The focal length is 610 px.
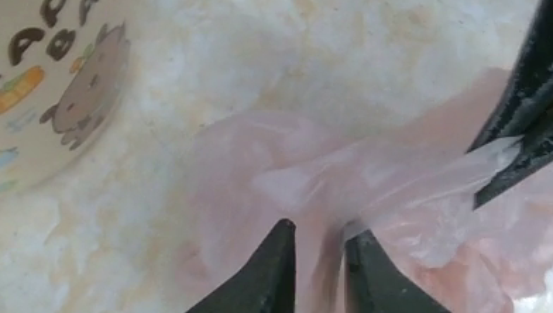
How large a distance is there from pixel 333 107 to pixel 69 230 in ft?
0.606

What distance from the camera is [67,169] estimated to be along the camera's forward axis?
385 millimetres

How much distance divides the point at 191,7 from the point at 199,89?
59 millimetres

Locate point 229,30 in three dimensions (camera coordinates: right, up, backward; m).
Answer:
(-0.031, 0.086, -0.419)

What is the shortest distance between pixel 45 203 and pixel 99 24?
156 mm

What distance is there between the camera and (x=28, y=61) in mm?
224

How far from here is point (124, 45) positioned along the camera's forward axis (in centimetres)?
32.9

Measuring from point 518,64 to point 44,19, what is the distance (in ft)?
0.511

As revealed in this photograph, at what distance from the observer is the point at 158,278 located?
376 mm

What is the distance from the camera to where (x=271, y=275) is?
0.107 m

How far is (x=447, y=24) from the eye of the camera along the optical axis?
1.443ft

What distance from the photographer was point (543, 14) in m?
0.127

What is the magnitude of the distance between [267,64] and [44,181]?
16.0cm

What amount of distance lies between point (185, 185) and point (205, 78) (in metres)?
0.073

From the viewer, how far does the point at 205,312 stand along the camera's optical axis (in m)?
0.092

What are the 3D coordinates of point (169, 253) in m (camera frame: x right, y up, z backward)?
(-0.065, -0.059, -0.380)

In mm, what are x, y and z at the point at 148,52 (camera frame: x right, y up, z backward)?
(-83, 68, -409)

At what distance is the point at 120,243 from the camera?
37.9cm
